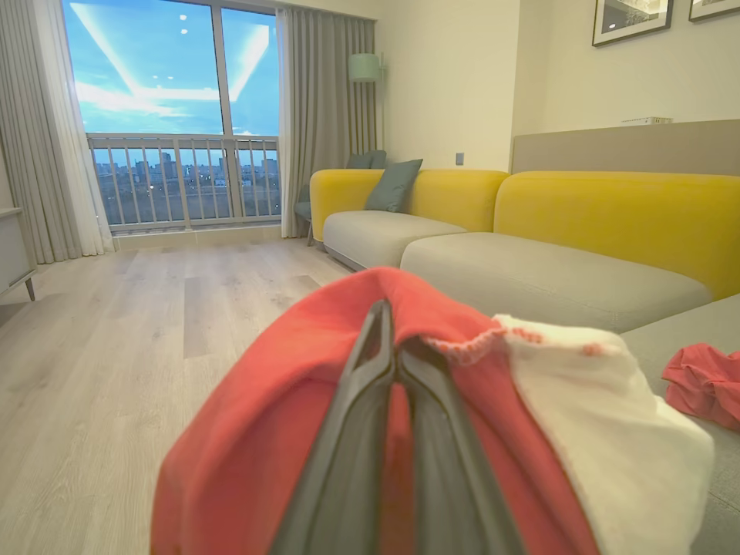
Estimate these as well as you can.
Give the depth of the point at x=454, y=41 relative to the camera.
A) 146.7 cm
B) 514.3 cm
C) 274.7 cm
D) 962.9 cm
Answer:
C
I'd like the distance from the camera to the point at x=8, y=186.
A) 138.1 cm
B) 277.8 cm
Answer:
B
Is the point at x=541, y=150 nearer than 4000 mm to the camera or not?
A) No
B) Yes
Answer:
B
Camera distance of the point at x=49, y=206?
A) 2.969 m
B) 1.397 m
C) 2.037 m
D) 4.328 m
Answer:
A
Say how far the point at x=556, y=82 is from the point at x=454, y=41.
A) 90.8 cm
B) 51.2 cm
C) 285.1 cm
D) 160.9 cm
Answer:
A
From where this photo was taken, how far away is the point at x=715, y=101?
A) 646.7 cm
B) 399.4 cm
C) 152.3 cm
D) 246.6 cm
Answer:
C
